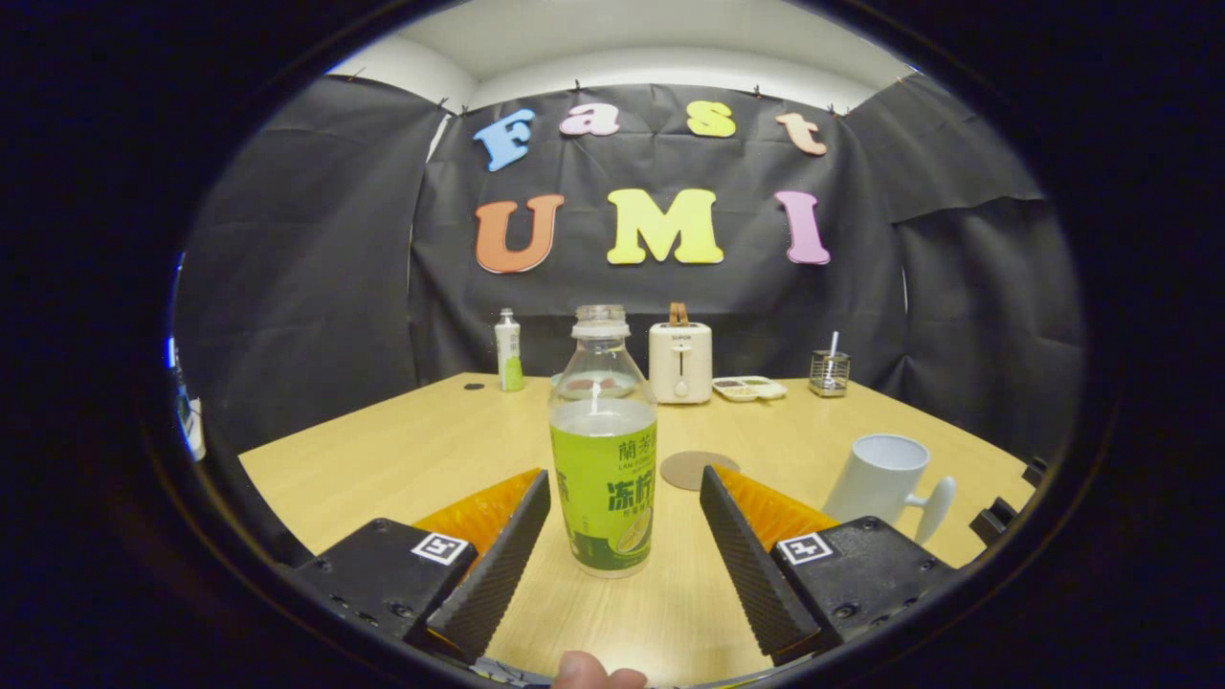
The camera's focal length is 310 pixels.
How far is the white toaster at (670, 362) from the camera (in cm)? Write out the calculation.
Real size ~ 11.6 cm
Edge pixels: (649, 363), (711, 362)
Size in pixels = sqrt((711 - 649)**2 + (363 - 362)**2) = 62 px
Distance from the camera = focal length * real size / size in pixels = 310 * 11.6 / 62 = 58.0 cm
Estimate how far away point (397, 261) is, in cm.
75.3
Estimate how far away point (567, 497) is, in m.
0.146
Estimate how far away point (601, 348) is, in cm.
15.3
